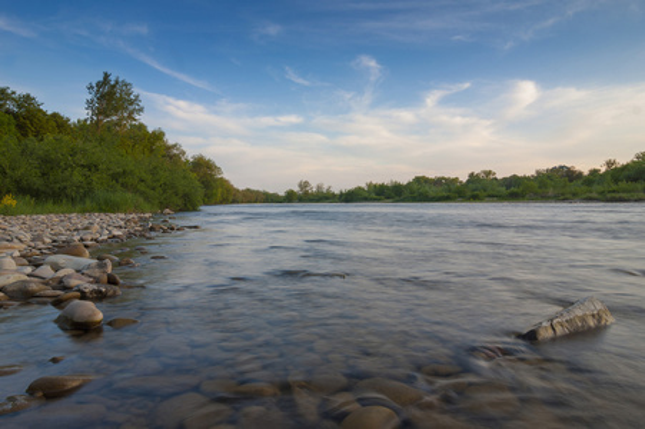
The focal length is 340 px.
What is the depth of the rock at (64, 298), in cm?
404.3
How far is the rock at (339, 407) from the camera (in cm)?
196.9
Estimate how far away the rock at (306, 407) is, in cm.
199.4
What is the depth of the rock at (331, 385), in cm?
223.4
